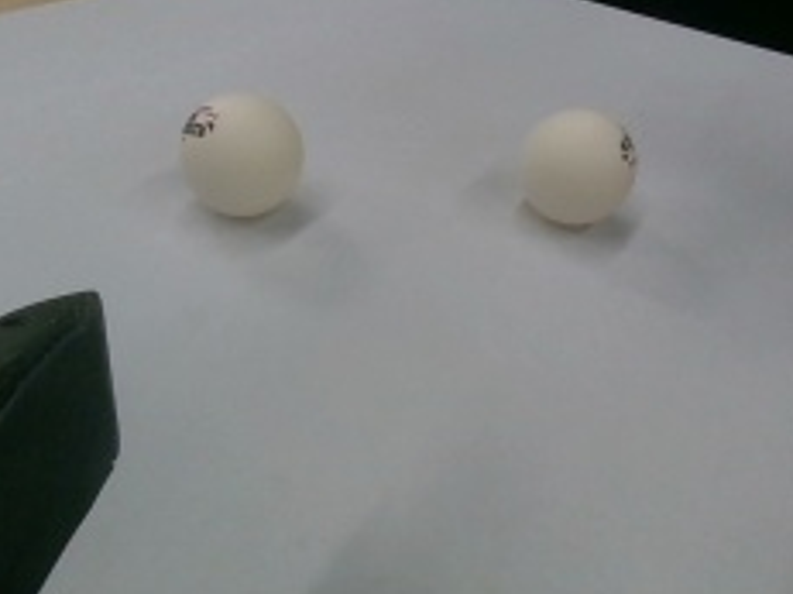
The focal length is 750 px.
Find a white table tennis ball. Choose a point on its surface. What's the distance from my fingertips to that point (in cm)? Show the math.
Where the fingertips would meet: at (452, 321), depth ≈ 11.4 cm
White table tennis ball: at (578, 145), depth ≈ 24.2 cm
Forward = object depth - fingertip depth = 24.2 - 11.4 = 12.8 cm
Right of the fingertips ≈ 5.2 cm
Down from the fingertips ≈ -4.8 cm
Total distance = sqrt(forward^2 + right^2 + down^2) = sqrt(12.8^2 + 5.2^2 + (-4.8)^2) = 14.6 cm
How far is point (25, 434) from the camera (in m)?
0.069
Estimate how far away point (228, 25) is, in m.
0.386
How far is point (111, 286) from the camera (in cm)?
21.7
